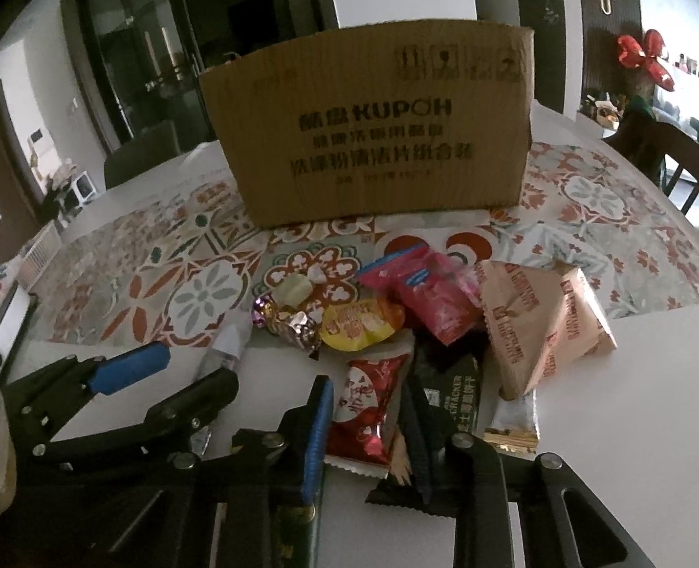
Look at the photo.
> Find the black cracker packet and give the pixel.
(453, 396)
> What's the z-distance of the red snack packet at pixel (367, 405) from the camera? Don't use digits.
five inches
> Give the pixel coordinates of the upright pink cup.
upright pink cup not found
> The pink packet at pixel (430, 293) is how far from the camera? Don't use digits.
six inches
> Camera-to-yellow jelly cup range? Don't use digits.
six inches
